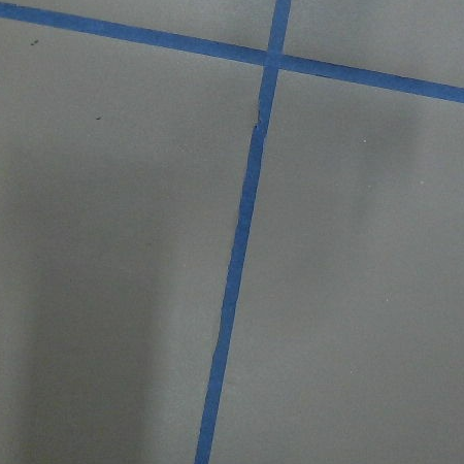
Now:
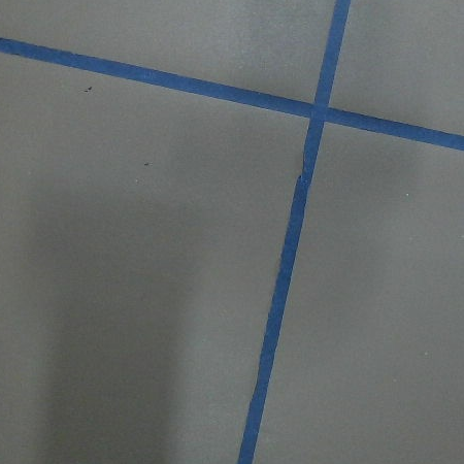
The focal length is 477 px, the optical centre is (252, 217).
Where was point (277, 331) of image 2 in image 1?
[238, 283]
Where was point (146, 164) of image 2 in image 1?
[98, 118]
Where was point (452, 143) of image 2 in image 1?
[409, 88]
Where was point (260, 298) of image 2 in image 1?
[220, 251]
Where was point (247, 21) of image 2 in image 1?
out of view
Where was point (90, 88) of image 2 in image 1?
[37, 41]
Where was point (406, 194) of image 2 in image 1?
[364, 141]
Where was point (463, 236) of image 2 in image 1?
[422, 182]
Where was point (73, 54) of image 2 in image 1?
[17, 6]
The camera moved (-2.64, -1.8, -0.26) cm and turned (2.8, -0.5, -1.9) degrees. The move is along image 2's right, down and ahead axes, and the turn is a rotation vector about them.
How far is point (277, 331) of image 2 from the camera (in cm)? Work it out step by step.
Match in image 1: (238, 283)
Lens distortion: small
Without the rotation = (238, 283) rotated by (-2.8, 0.5, 1.9) degrees = (239, 306)
Disparity in x = 239 - 277 = -38 px
Pixels from centre = 239 - 252 = -13 px
Depth = (focal length * move right - pixels from centre * move ahead) / disparity = (477 * (-2.64) - (-13) * (-0.26)) / (-38) = (-1259.28 - 3.38) / (-38) = -1262.66 / (-38) = 33.2 cm
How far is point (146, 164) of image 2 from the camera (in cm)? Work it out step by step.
Match in image 1: (98, 118)
Lens distortion: small
Without the rotation = (98, 118) rotated by (-2.8, 0.5, 1.9) degrees = (107, 137)
Disparity in x = 107 - 146 = -39 px
Pixels from centre = 107 - 252 = -145 px
Depth = (focal length * move right - pixels from centre * move ahead) / disparity = (477 * (-2.64) - (-145) * (-0.26)) / (-39) = (-1259.28 - 37.7) / (-39) = -1296.98 / (-39) = 33.3 cm
